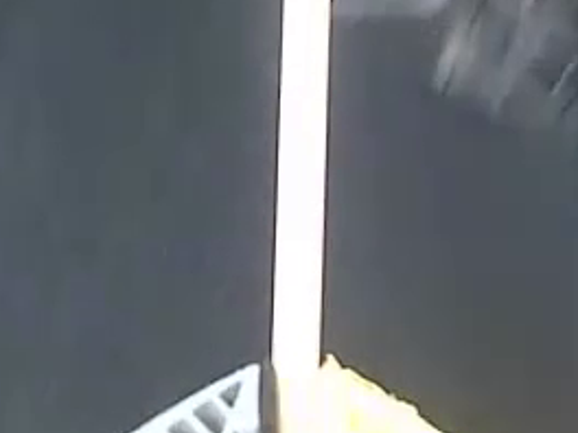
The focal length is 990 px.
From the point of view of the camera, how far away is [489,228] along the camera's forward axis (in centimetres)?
40.4

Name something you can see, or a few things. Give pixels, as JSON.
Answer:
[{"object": "wooden chopstick", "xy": [303, 86]}]

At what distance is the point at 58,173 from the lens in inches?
14.00

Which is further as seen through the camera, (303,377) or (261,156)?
(261,156)

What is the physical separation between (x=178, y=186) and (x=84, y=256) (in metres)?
0.04

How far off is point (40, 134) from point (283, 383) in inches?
9.79

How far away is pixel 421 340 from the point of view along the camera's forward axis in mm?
376

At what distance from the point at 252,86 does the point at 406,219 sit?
0.08 meters

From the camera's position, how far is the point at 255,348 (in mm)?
356

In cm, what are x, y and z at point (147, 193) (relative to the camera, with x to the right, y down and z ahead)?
(-5.1, -0.8, 36.4)

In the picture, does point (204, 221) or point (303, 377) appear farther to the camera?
point (204, 221)

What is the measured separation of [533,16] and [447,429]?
1.00 m

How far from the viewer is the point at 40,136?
0.36m

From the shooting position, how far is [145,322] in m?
0.35

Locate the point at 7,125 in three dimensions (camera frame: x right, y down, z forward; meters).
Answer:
(-0.099, -0.032, 0.356)

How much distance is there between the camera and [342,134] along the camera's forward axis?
1.305 ft

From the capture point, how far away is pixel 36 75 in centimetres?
36.6

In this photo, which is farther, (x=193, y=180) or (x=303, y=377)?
(x=193, y=180)
